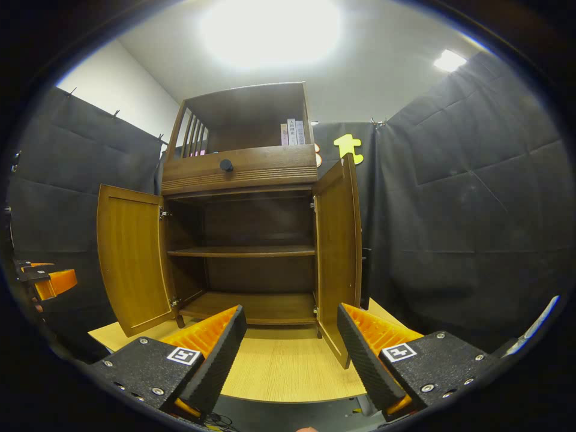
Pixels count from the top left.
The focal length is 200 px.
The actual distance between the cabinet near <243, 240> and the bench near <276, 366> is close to six hundred sixty-eight millimetres.
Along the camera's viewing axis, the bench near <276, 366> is three hundred ninety-five millimetres out.
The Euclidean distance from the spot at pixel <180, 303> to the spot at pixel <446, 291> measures one thousand one hundred forty-one millimetres.
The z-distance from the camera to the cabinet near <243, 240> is nine hundred twenty-nine millimetres.
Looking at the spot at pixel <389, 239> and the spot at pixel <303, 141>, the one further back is the spot at pixel <389, 239>.
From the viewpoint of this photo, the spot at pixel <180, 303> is six hundred seven millimetres away.
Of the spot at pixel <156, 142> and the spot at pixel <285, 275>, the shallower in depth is the spot at pixel <285, 275>.
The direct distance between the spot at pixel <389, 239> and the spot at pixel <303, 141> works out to eight hundred thirty millimetres.
